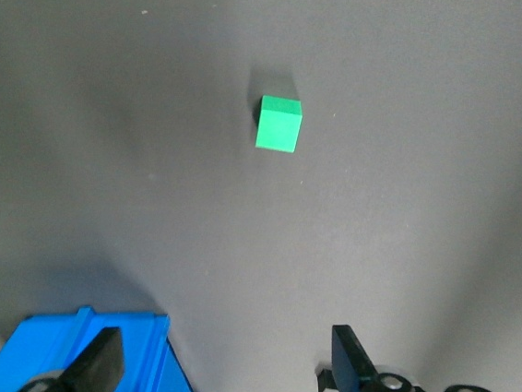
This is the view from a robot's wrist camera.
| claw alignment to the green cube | 3.5 centimetres to the right and 12.7 centimetres up |
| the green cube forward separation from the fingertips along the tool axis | 15.3 centimetres |
